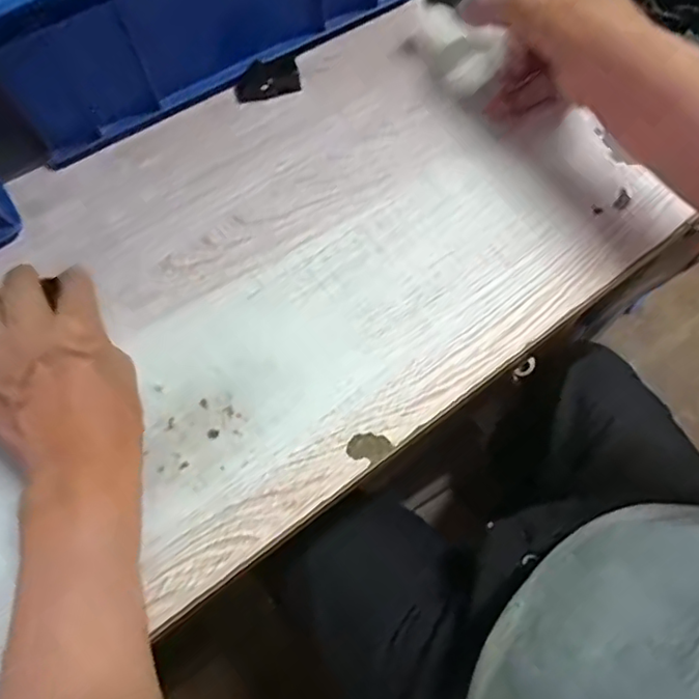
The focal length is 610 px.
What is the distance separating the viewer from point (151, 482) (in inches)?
14.62

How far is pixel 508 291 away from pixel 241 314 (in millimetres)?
181

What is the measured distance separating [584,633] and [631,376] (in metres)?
0.401

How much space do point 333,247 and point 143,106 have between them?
7.16 inches

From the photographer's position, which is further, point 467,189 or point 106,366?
point 467,189

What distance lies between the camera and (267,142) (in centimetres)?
45.9

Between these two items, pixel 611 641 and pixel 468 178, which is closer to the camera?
pixel 611 641

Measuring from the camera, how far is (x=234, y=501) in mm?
367

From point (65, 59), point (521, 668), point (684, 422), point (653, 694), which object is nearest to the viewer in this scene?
point (653, 694)

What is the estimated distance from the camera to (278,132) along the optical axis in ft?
1.513

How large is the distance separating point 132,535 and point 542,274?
11.91 inches

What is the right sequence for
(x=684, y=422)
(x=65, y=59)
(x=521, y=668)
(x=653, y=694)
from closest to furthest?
1. (x=653, y=694)
2. (x=521, y=668)
3. (x=65, y=59)
4. (x=684, y=422)

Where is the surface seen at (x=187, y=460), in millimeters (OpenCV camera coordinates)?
(-101, 69, 378)

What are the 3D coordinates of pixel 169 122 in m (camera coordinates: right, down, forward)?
(-0.139, -0.175, 0.468)

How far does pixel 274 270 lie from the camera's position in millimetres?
422

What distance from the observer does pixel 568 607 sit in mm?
366

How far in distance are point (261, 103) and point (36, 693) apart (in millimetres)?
403

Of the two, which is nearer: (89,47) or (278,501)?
(278,501)

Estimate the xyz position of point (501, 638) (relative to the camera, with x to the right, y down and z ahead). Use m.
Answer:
(0.099, 0.188, 0.396)

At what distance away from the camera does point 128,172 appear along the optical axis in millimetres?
451

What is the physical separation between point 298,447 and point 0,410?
167 mm

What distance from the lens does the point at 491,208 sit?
1.432 feet

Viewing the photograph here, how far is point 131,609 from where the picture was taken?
311 millimetres
